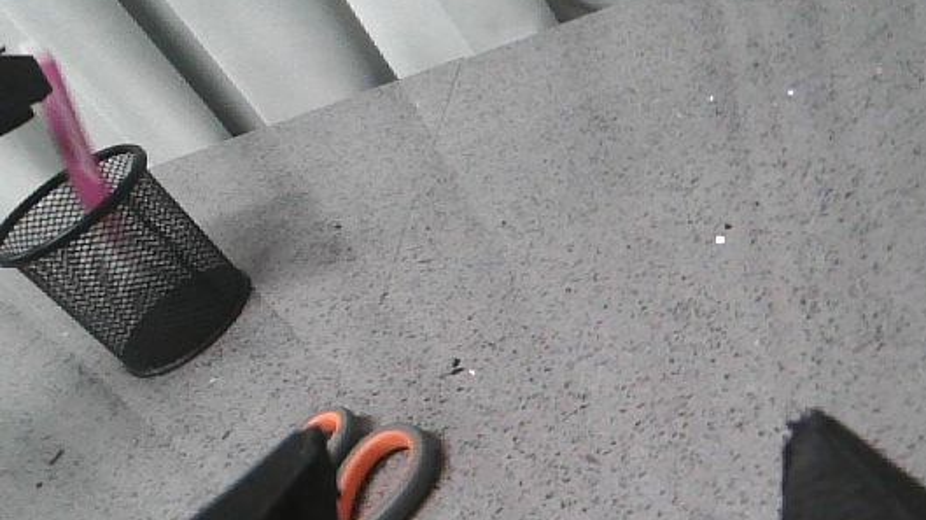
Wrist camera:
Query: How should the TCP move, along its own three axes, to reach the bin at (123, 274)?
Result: left by 22.4 centimetres, then down by 9.5 centimetres, then forward by 31.8 centimetres
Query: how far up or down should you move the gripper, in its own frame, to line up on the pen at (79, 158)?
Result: down by 4.2 centimetres
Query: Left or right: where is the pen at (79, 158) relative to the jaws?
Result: left
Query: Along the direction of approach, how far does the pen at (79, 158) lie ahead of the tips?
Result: about 34.8 centimetres
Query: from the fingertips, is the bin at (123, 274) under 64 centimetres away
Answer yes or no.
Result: yes
